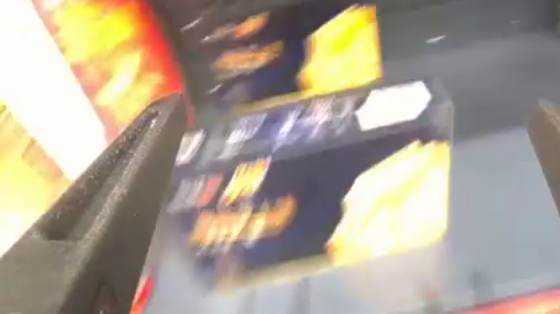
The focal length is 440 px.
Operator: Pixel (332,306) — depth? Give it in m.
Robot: 0.259 m
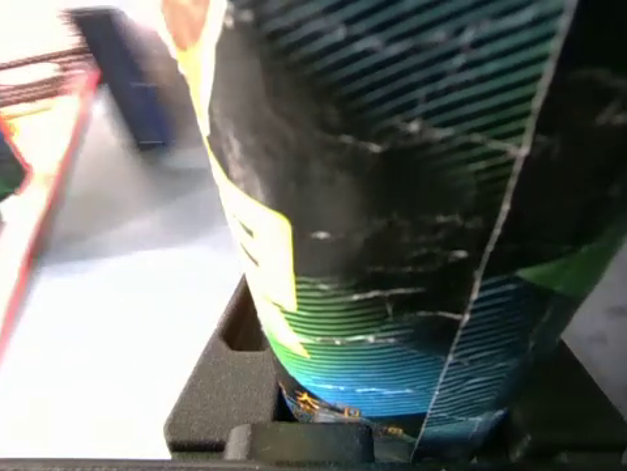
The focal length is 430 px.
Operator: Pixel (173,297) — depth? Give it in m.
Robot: 0.265 m
